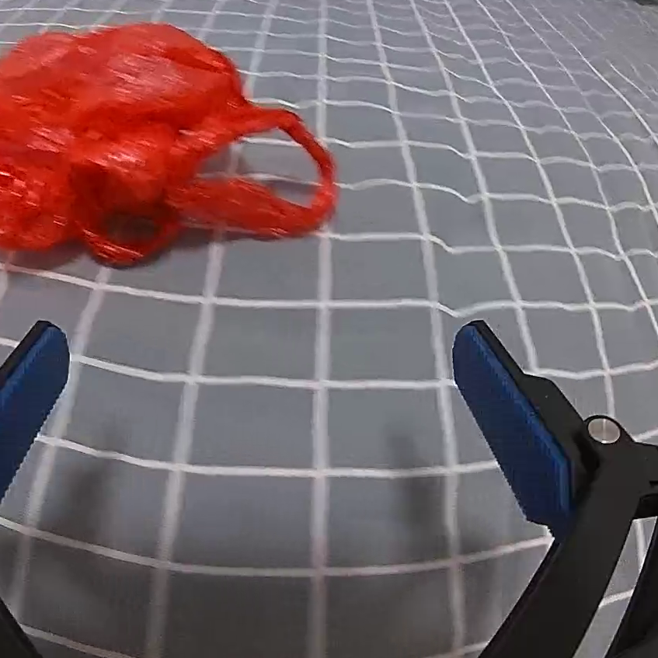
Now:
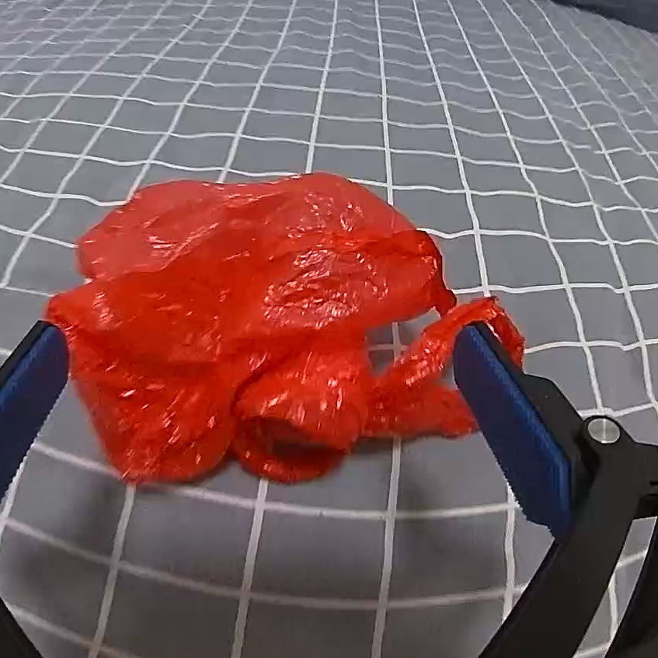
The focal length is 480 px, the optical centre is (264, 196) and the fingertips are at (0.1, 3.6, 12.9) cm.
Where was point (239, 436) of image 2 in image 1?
[78, 211]
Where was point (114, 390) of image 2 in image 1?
out of view
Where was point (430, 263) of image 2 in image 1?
[227, 76]
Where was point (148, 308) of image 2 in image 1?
[16, 107]
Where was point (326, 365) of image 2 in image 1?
[133, 137]
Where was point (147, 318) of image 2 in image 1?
[13, 113]
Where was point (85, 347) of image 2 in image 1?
out of view
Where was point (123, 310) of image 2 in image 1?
out of view
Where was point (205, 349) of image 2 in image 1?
[57, 142]
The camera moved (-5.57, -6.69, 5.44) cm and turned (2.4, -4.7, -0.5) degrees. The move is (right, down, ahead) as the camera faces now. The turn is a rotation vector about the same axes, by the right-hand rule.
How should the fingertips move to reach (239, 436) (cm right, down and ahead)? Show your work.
Same point in image 1: (78, 211)
Lens distortion: too large to triangulate
Estimated depth ≈ 14.5 cm
Right of the camera ≈ -0.8 cm
Down from the camera ≈ 8.0 cm
Offset = (right, down, depth) - fingertips = (-0.8, 8.0, 14.5) - (0.1, 3.6, 12.9) = (-0.9, 4.4, 1.6) cm
If I closed now, would that point be between the fingertips? no
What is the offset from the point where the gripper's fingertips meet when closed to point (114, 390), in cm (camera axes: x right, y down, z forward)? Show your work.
Same point in image 1: out of view, so can't triangulate
Estimated depth ≈ 13.9 cm
Right of the camera ≈ -4.8 cm
Down from the camera ≈ 6.2 cm
Offset = (right, down, depth) - fingertips = (-4.8, 6.2, 13.9) - (0.1, 3.6, 12.9) = (-4.9, 2.6, 1.0) cm
If I closed now, would that point be between the fingertips? no
